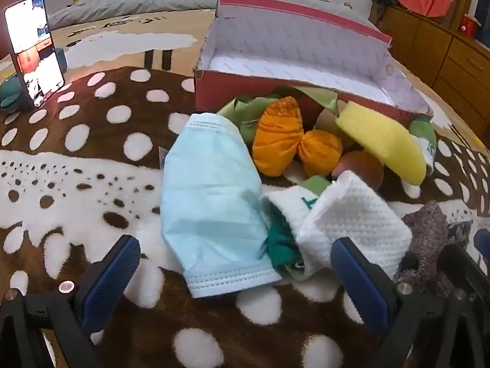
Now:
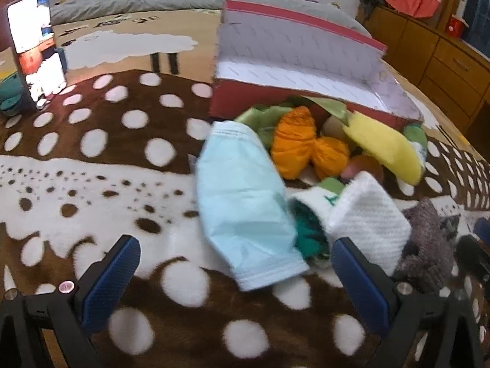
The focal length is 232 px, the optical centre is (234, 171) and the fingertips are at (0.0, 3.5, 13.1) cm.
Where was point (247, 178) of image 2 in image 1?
[218, 173]
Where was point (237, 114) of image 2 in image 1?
[220, 107]
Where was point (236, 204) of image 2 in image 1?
[200, 201]
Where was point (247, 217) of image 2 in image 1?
[210, 215]
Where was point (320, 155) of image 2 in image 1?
[307, 150]
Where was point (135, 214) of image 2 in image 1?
[104, 207]
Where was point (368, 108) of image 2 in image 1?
[367, 99]
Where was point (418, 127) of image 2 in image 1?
[426, 122]
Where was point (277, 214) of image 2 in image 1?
[245, 215]
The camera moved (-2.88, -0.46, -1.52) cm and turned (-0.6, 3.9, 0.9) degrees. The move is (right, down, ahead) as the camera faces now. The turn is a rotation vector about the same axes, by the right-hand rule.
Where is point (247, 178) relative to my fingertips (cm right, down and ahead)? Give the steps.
Same point in image 1: (218, 173)
Lens distortion: small
Corrected for the turn = (218, 173) rotated by (0.6, -3.9, -0.9) degrees = (202, 171)
Shift in x = 202 - 247 = -45 px
Pixels from centre = 202 - 234 = -32 px
Depth = (focal length × move right - pixels from centre × move ahead) / shift = (232 × (-2.88) - (-32) × (-1.52)) / (-45) = (-668.16 - 48.64) / (-45) = -716.8 / (-45) = 15.9 cm
Right of the camera = (x - centre x) × depth / focal length = (247 - 234) × 15.9 / 232 = 0.9 cm
Down from the camera = (y - centre y) × depth / focal length = (178 - 171) × 15.9 / 232 = 0.5 cm
Offset = (right, down, depth) - fingertips = (0.9, 0.5, 15.9) - (0.0, 3.5, 13.1) = (0.9, -3.0, 2.8) cm
Would closing now pinch that exact spot? no
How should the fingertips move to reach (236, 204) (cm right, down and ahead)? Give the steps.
Same point in image 1: (200, 201)
Lens distortion: small
Corrected for the turn = (200, 201) rotated by (0.6, -3.9, -0.9) degrees = (184, 200)
Shift in x = 184 - 236 = -52 px
Pixels from centre = 184 - 234 = -50 px
Depth = (focal length × move right - pixels from centre × move ahead) / shift = (232 × (-2.88) - (-50) × (-1.52)) / (-52) = (-668.16 - 76) / (-52) = -744.16 / (-52) = 14.3 cm
Right of the camera = (x - centre x) × depth / focal length = (236 - 234) × 14.3 / 232 = 0.1 cm
Down from the camera = (y - centre y) × depth / focal length = (204 - 171) × 14.3 / 232 = 2.0 cm
Offset = (right, down, depth) - fingertips = (0.1, 2.0, 14.3) - (0.0, 3.5, 13.1) = (0.1, -1.5, 1.2) cm
Would closing now pinch that exact spot? no
